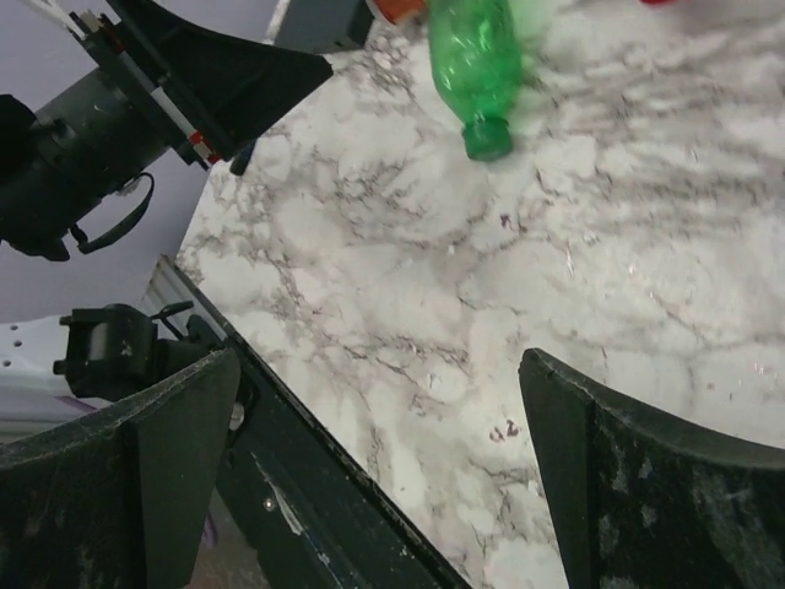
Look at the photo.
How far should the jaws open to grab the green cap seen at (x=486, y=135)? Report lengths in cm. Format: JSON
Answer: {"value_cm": 3}
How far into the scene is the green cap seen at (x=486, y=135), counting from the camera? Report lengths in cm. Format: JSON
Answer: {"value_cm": 32}
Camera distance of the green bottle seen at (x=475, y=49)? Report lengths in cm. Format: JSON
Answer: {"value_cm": 31}
